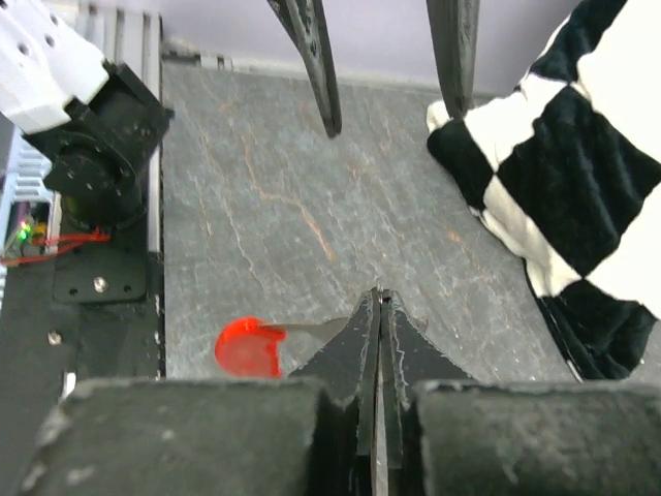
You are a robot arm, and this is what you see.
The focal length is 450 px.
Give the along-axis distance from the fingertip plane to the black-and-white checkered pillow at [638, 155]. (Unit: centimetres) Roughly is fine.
29 centimetres

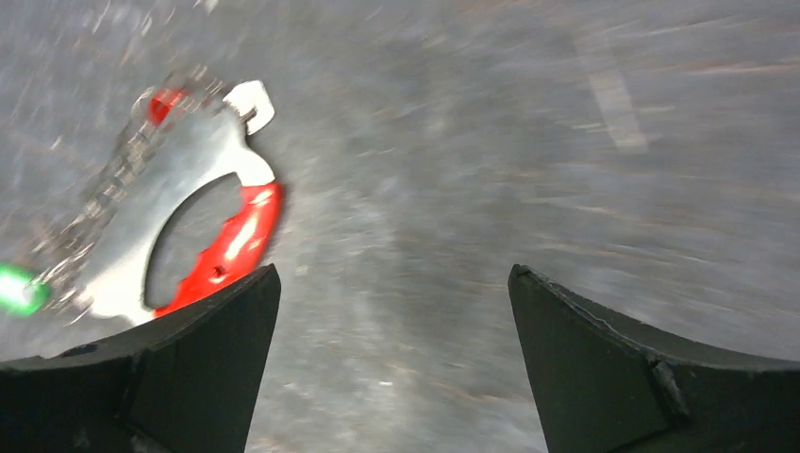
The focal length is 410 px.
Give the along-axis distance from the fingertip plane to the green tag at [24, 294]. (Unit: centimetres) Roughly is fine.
4 centimetres

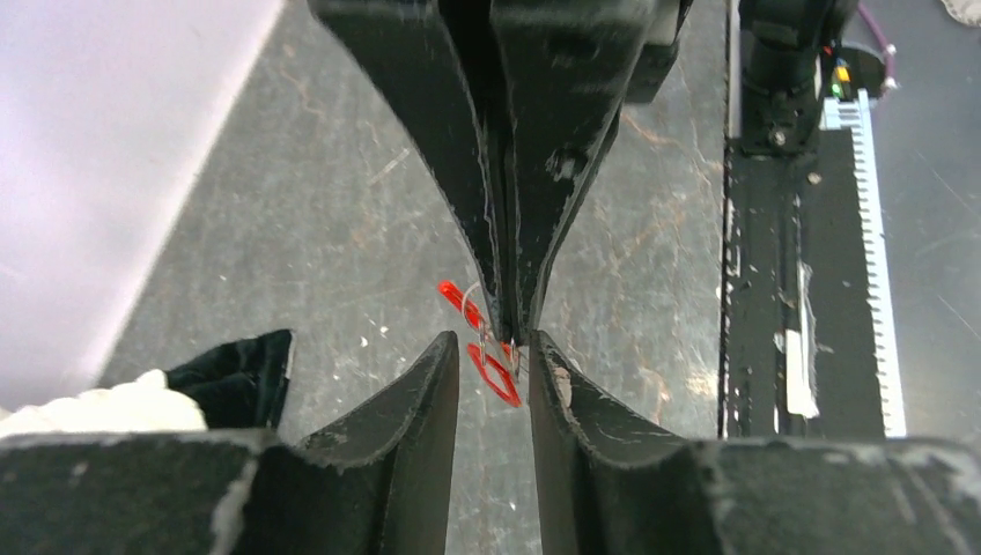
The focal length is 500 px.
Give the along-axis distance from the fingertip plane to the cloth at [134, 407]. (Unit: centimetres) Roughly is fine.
11 centimetres

